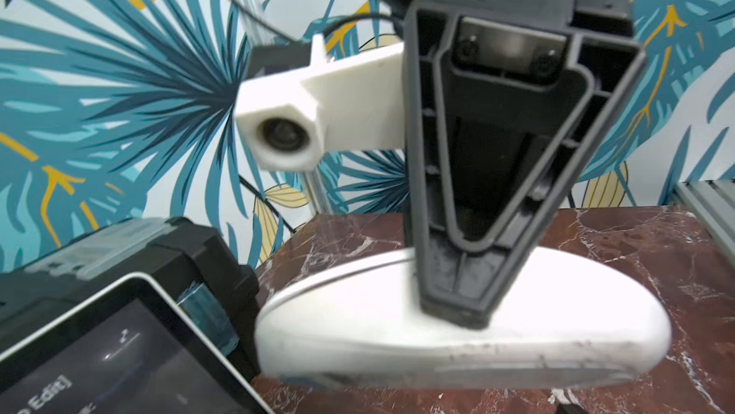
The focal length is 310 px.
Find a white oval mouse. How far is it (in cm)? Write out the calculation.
Location: (373, 321)
Opposite edges: (256, 320), (667, 317)
Apparent size = √((667 − 256)² + (320 − 317)²) = 411 px
Physical size ≈ 9.5 cm
Depth = focal length × physical size ÷ apparent size = 310 × 9.5 ÷ 411 = 7.2 cm
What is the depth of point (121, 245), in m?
0.298
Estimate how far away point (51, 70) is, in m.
0.376
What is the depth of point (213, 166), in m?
0.561
